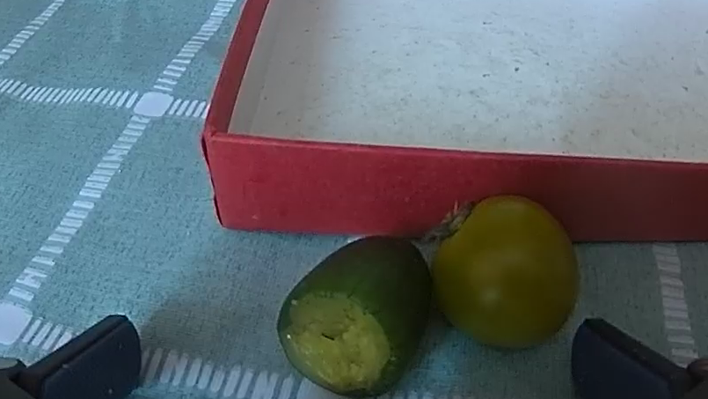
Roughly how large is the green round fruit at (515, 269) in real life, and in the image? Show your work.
True size ≈ 3.3 cm
Edge pixels: (461, 331), (557, 222)
Size in pixels = √((557 - 461)² + (331 - 222)²) = 145 px
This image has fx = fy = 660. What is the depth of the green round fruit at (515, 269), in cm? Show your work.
Distance from the camera = focal length · true size / size in pixels = 660 · 3.3 / 145 = 15.0 cm
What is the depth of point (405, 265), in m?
0.145
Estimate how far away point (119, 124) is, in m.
0.224
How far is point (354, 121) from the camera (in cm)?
22.0
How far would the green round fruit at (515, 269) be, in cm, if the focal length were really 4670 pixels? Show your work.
Distance from the camera = focal length · true size / size in pixels = 4670 · 3.3 / 145 = 106.3 cm
